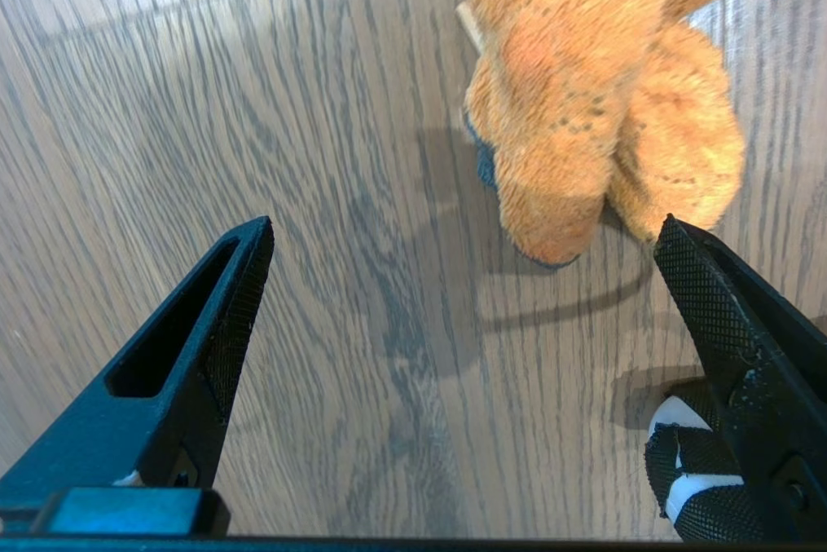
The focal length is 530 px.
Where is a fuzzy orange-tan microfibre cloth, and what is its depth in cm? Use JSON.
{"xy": [600, 118], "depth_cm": 13.2}
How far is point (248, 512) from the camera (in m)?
0.30
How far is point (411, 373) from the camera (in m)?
0.25
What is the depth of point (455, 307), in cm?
23.2
